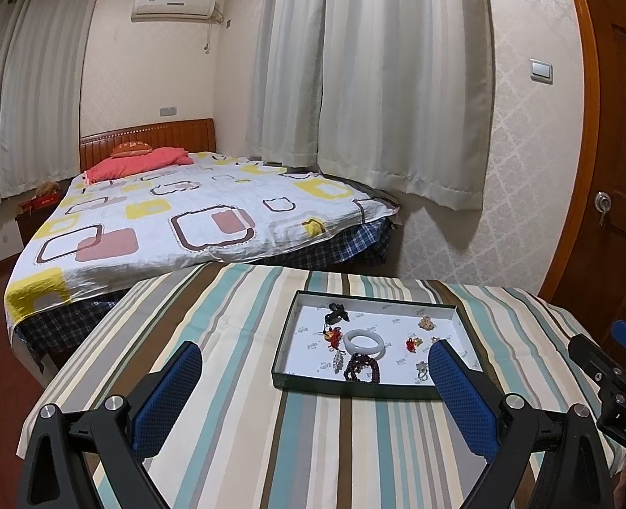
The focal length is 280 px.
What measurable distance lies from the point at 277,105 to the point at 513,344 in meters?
1.62

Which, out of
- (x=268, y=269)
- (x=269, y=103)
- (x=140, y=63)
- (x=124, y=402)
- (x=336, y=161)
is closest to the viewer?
(x=124, y=402)

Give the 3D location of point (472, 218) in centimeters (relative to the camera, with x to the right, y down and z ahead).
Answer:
(62.9, -14.9, 95.5)

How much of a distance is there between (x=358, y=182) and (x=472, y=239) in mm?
623

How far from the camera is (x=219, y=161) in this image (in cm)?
207.3

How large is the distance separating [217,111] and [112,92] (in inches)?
45.31

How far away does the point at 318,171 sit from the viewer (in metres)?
1.53

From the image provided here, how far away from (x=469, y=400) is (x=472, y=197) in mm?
1008

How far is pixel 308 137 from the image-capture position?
1428 mm

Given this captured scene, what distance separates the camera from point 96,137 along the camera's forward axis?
175.1 cm

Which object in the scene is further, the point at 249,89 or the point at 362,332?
the point at 249,89

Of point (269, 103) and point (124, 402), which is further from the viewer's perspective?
point (269, 103)

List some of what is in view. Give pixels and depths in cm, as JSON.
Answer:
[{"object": "black ornament", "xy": [338, 311], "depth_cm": 51.1}, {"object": "bed", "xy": [158, 228], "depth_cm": 74.9}]

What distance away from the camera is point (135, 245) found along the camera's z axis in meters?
0.65

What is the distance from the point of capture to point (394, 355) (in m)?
0.43

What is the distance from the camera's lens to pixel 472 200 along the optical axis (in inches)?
35.07

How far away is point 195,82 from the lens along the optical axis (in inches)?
87.91

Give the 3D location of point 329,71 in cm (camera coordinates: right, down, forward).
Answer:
(7.9, -89.8, 113.2)
